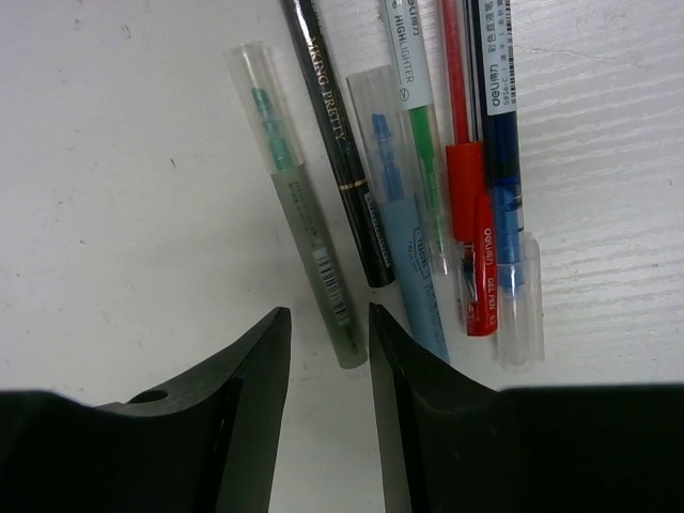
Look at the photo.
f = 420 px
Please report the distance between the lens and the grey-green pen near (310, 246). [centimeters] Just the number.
14.8
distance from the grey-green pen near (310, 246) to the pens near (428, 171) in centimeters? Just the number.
4.7
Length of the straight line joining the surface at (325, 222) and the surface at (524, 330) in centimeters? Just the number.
7.6
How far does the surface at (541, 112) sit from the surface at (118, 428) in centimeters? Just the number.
12.6
